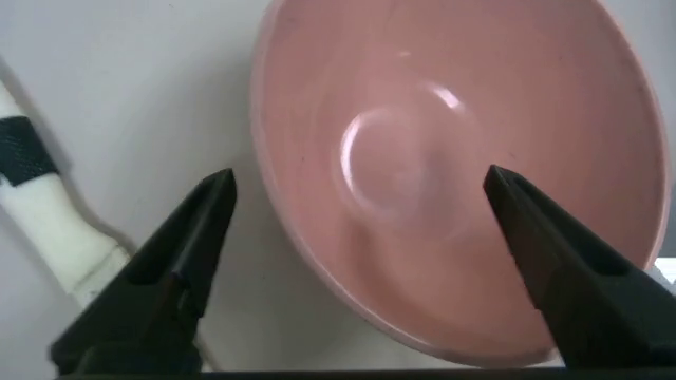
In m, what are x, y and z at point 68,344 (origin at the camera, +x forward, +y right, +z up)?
(0.064, -0.050, -0.028)

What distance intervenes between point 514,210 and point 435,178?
0.229ft

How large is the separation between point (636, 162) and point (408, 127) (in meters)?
0.096

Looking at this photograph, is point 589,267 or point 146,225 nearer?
point 589,267

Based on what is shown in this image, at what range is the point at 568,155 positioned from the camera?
0.513 feet

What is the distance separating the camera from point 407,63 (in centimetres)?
17.4

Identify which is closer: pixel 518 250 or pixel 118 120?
pixel 518 250

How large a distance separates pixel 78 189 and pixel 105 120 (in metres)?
0.032

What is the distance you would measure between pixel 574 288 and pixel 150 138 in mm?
167

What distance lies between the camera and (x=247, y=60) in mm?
176

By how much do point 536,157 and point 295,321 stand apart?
138mm

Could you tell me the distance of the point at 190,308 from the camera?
8.6 centimetres

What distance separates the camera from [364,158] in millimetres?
167

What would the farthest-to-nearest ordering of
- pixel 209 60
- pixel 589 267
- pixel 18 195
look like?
pixel 209 60, pixel 18 195, pixel 589 267

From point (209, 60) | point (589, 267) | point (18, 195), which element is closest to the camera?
point (589, 267)

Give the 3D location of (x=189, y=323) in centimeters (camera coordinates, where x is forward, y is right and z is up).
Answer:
(8.5, -3.6, -3.2)

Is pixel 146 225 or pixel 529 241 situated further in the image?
pixel 146 225

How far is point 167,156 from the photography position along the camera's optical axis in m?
0.156

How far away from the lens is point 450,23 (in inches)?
6.51

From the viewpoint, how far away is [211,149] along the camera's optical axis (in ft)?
0.532

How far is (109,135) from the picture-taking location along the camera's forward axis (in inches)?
5.98

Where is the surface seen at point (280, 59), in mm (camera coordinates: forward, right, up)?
(118, -19, 47)

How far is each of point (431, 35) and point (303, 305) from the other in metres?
0.144
